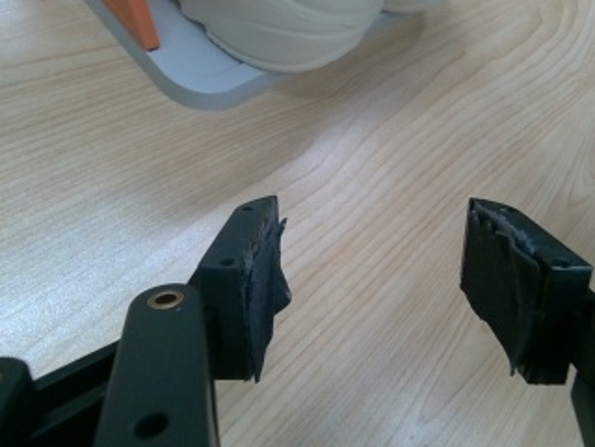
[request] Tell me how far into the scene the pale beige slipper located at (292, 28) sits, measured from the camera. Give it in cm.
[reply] Estimated at 16.8 cm.
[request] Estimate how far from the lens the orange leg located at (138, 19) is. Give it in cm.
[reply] The depth is 16.7 cm.
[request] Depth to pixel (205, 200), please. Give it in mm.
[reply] About 173 mm from the camera.
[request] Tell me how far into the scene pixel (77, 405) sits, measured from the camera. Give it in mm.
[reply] Roughly 65 mm.
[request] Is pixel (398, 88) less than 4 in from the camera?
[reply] Nope.
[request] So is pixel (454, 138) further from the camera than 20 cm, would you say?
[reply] Yep.
